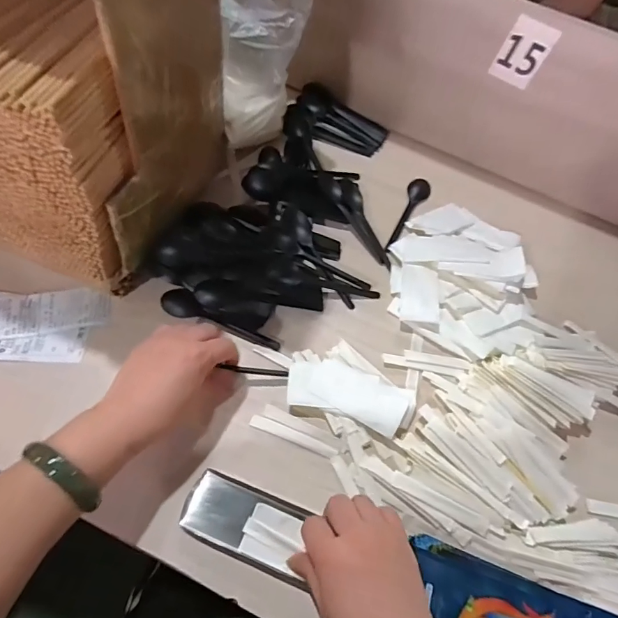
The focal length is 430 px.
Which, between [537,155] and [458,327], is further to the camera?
[537,155]

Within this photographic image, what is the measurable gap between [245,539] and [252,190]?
39.3cm

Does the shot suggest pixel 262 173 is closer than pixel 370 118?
Yes

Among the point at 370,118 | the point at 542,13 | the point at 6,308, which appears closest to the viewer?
the point at 6,308

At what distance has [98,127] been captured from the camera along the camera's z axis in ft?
1.120

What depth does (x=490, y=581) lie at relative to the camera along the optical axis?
0.382m

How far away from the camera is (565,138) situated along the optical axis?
0.579 metres

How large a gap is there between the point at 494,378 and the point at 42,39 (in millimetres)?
505

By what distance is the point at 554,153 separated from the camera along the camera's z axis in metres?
0.597

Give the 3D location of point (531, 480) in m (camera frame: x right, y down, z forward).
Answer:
(0.218, 0.168, 0.427)

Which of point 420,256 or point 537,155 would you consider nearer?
point 420,256

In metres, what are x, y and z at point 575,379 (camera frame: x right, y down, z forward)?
(0.287, 0.076, 0.469)

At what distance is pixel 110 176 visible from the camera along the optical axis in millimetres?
373

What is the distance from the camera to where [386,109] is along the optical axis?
0.637m

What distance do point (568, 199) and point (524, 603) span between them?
509 millimetres

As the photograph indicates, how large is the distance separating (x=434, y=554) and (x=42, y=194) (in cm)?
45.9

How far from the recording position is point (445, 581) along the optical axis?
37.4 centimetres

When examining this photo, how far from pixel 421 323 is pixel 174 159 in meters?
0.319

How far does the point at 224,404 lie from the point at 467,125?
1.681 feet

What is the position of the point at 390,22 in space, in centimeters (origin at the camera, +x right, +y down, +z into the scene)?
(10.2, -35.5, 53.8)

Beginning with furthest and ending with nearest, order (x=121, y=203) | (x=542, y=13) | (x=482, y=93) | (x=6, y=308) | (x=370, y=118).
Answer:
(x=370, y=118) > (x=482, y=93) > (x=542, y=13) > (x=6, y=308) > (x=121, y=203)

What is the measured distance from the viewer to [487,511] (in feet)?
1.318

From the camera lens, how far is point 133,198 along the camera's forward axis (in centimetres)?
39.8
